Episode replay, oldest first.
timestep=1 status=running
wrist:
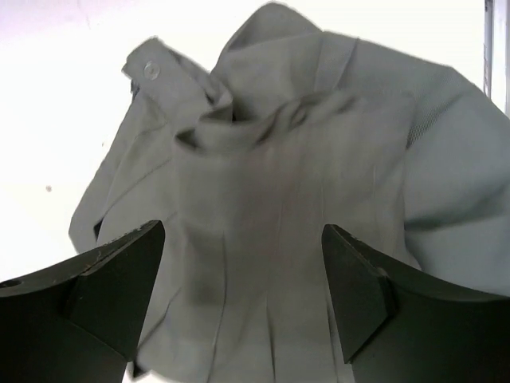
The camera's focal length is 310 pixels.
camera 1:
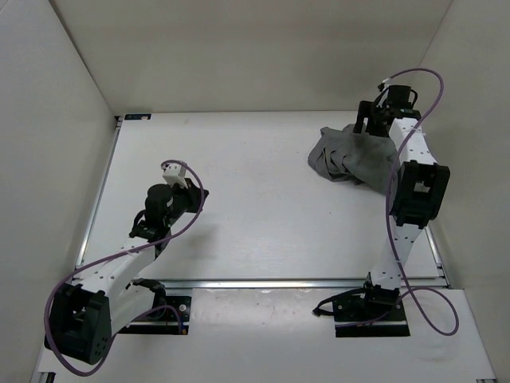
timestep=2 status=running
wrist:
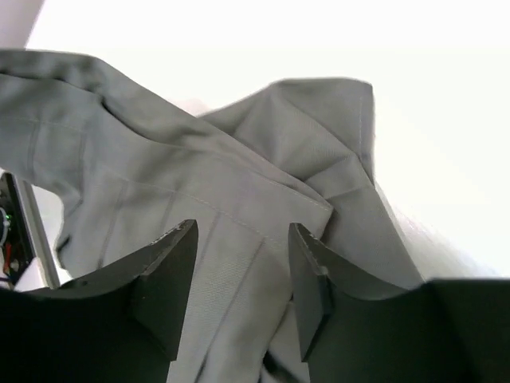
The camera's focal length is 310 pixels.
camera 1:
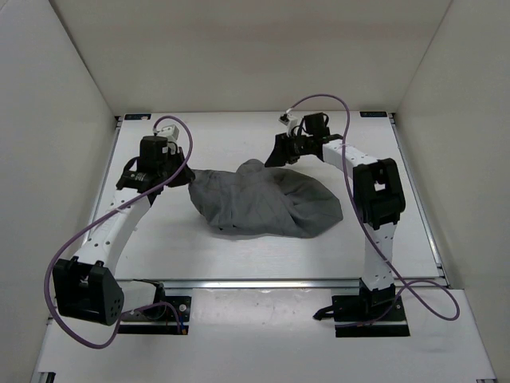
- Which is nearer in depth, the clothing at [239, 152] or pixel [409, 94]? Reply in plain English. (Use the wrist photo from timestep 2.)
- The closer one is pixel [409, 94].
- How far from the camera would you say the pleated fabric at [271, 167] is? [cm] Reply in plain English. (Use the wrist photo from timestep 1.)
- The pleated fabric at [271, 167] sits about 21.4cm away.
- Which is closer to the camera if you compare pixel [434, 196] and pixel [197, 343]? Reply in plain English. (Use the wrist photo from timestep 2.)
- Pixel [434, 196], I think.
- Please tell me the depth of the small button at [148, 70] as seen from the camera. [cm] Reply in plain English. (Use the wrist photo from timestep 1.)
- Approximately 26.4cm.
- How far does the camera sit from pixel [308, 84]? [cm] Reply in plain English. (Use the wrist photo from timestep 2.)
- About 22.3cm from the camera.
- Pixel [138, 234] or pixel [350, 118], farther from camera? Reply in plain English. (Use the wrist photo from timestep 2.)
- Pixel [138, 234] is more distant.
